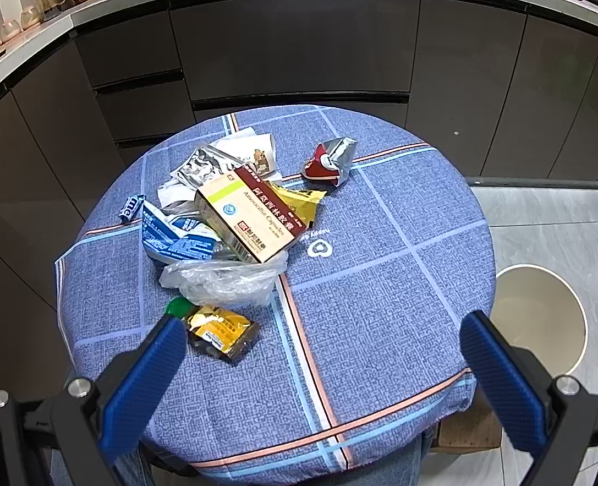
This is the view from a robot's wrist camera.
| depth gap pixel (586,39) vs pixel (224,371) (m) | 0.321 |
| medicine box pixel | (247,216) |
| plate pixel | Not in view. |
